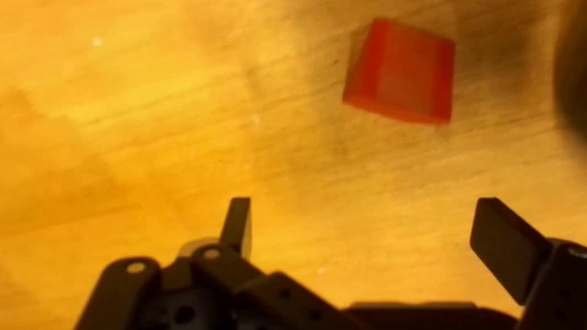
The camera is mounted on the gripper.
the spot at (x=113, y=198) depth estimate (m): 0.273
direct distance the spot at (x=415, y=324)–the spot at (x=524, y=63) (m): 0.161
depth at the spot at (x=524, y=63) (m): 0.199
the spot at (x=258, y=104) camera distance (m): 0.223
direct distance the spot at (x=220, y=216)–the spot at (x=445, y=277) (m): 0.161
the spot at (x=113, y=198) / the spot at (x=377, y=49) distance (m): 0.195
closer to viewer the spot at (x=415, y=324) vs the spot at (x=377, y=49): spot at (x=415, y=324)
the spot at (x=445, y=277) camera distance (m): 0.287
